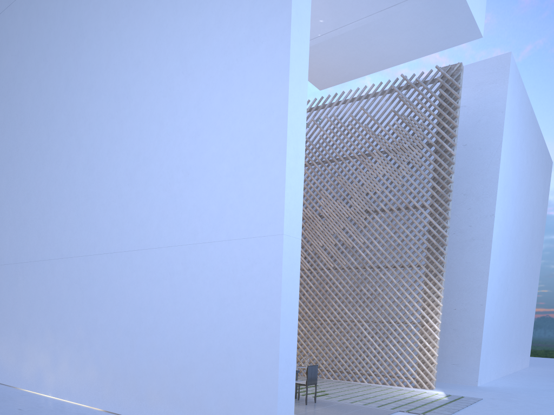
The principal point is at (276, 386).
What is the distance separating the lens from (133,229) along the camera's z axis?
355 centimetres

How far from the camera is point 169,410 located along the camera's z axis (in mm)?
3492

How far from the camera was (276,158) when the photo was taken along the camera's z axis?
2.66m

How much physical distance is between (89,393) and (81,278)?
106cm

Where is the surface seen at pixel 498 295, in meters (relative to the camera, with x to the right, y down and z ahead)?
(3.54, -1.45, 7.13)

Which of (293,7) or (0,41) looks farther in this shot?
(0,41)

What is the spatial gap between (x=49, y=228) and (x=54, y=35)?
5.42 ft

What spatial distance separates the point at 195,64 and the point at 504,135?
5188mm

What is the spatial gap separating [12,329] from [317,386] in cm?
376

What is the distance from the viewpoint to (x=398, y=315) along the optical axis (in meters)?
7.37

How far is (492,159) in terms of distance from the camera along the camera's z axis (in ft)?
20.8

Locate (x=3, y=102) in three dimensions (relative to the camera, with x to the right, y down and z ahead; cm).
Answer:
(-286, -296, 465)

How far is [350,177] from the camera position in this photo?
641 centimetres

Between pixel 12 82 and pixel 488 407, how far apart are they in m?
6.05

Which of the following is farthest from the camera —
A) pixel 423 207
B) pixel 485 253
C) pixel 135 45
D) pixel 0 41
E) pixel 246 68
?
pixel 485 253

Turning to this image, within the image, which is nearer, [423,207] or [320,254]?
[423,207]

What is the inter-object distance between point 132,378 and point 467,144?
19.6ft

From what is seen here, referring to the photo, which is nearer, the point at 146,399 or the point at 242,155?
the point at 242,155

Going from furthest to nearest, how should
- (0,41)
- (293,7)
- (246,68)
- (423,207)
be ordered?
(423,207) → (0,41) → (246,68) → (293,7)

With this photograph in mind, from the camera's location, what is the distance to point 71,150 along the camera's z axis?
3974mm

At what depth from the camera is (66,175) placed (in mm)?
4056

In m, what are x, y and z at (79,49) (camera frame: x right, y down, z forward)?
(-1.66, -2.84, 3.75)

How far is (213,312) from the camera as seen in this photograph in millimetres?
3100
